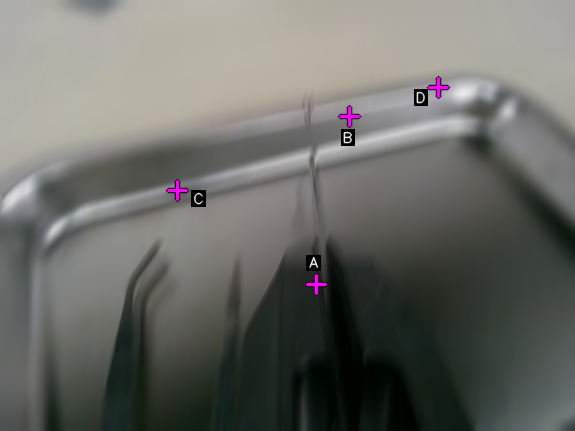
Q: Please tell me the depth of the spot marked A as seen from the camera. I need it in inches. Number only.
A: 2.9
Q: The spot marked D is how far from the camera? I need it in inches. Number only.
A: 7.4
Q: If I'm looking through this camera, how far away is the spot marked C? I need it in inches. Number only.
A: 6.7
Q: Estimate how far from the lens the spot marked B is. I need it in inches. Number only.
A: 7.3
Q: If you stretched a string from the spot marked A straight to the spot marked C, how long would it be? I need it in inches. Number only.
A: 4.6
